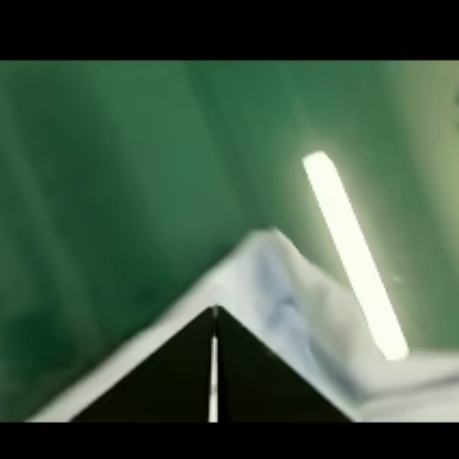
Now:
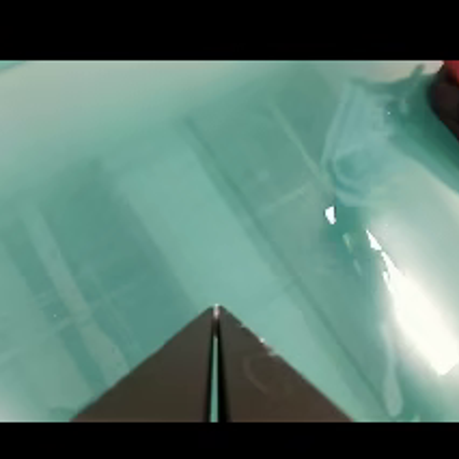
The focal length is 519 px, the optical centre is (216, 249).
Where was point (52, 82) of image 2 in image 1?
out of view
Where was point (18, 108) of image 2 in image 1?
out of view
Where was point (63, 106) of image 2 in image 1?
out of view
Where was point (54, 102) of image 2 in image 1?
out of view
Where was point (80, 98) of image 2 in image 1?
out of view
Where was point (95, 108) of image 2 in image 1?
out of view
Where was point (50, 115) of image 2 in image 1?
out of view
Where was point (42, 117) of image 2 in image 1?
out of view
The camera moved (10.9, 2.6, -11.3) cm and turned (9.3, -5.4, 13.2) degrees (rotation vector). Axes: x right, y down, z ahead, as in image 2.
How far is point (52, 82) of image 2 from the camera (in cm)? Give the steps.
Same point in image 1: out of view, so can't triangulate
Estimated depth: about 61.1 cm
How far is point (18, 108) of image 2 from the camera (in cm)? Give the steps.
Same point in image 1: out of view, so can't triangulate
Estimated depth: about 58.4 cm
